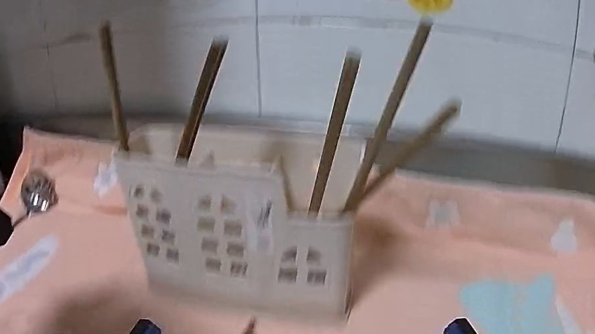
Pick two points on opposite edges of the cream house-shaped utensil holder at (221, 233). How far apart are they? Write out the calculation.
Actual size ≈ 14.8 cm
Edges: (225, 303), (242, 128)
Apparent size = √((242 − 225)² + (303 − 128)²) = 176 px
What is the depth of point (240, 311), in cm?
34.5
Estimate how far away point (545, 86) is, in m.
0.346
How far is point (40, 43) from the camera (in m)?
0.469
